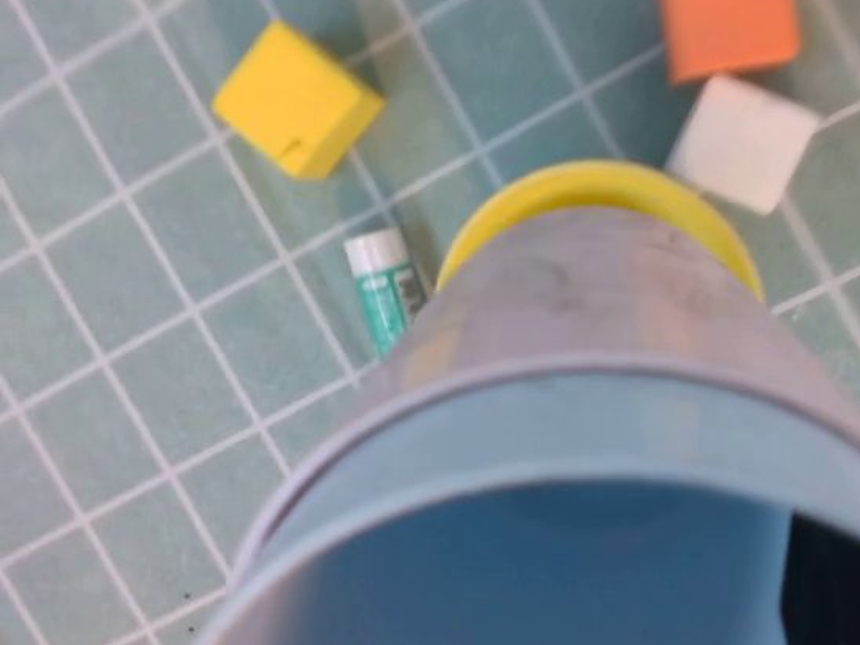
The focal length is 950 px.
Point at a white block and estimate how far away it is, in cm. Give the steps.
Pixel: (744, 140)
Edges: (691, 117), (795, 169)
Span in pixels = √((795 − 691)² + (169 − 117)²) = 116 px
Physical span ≈ 3.4 cm
Depth = focal length × physical span / span in pixels = 950 × 3.4 / 116 = 27.8 cm
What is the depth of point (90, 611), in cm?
35.7
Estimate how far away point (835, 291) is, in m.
0.312
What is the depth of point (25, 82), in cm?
34.0
